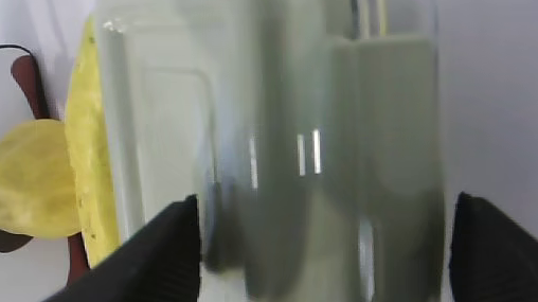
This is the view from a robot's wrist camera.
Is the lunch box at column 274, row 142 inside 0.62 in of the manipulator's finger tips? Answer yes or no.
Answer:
No.
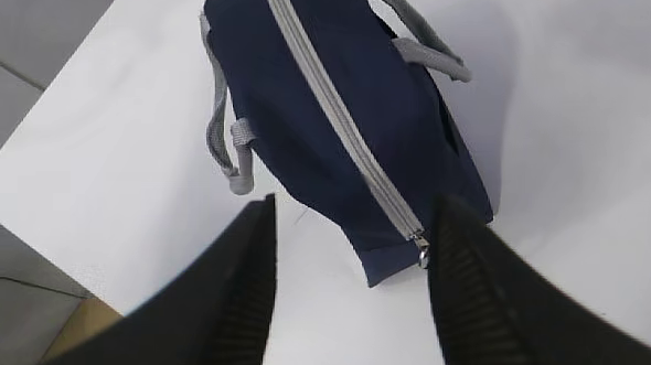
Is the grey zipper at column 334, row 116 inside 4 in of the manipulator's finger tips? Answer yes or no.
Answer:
No.
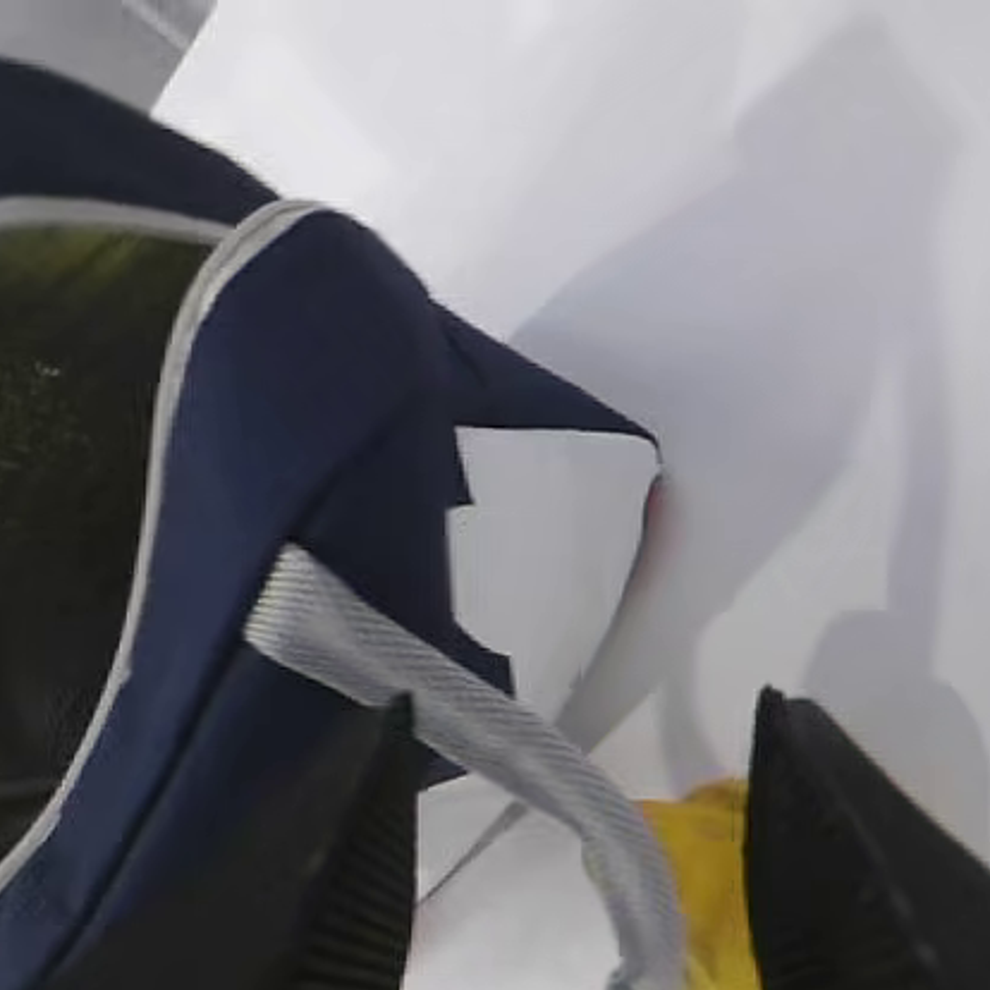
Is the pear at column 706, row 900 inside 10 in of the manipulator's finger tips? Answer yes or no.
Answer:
Yes.
